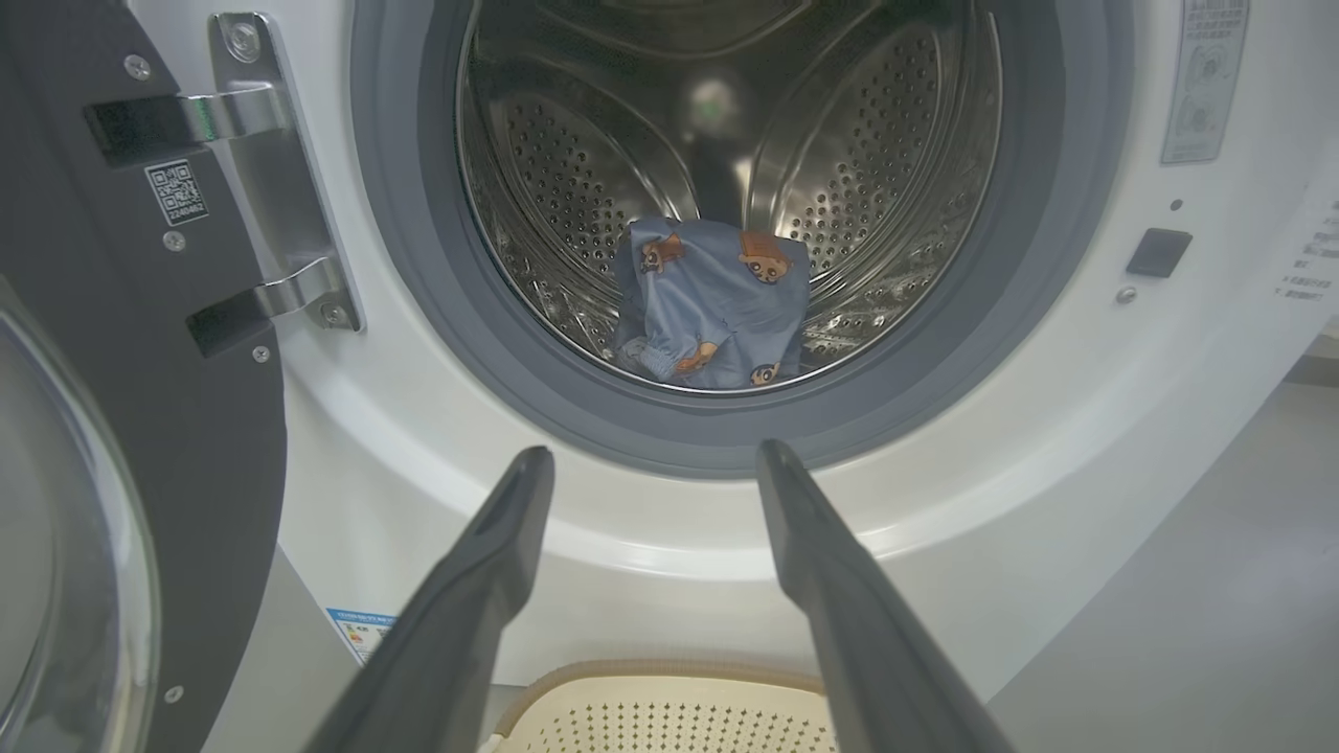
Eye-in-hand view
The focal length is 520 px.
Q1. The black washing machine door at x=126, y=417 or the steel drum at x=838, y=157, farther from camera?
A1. the steel drum

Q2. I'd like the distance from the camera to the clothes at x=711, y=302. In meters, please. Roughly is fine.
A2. around 0.39 m

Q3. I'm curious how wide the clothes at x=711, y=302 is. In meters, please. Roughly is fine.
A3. around 0.15 m

